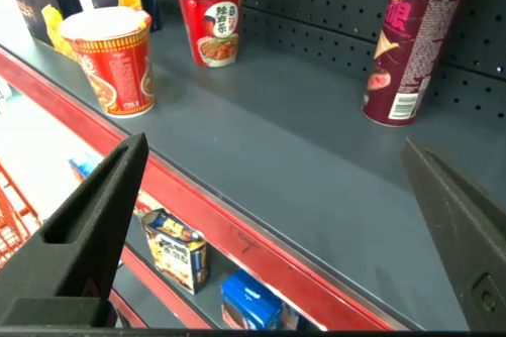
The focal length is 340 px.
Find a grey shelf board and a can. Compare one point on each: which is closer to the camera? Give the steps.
Grey shelf board: at (256, 124), depth ≈ 44.0 cm
Can: at (105, 32), depth ≈ 36.9 cm
Depths: 36.9 < 44.0
Answer: can
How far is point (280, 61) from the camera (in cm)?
55.8
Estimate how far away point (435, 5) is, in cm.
35.2
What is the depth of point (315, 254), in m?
0.30
